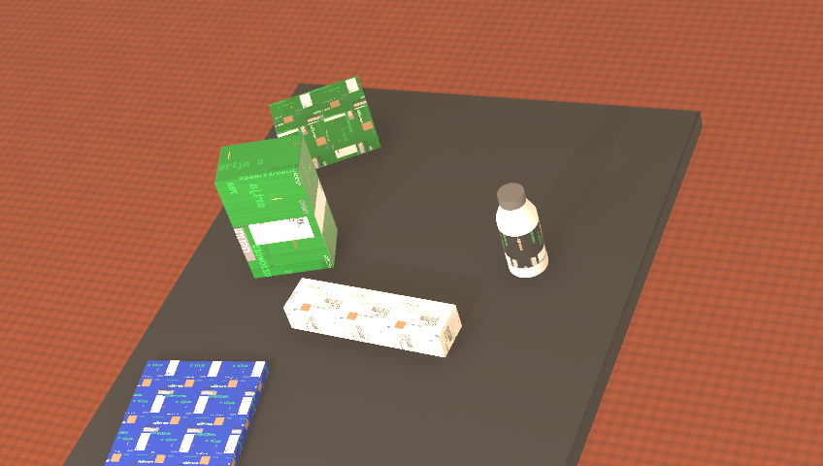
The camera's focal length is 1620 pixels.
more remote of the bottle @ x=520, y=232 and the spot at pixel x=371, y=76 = The spot at pixel x=371, y=76
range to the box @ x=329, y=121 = 1.99 m
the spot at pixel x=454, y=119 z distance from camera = 2.04 m
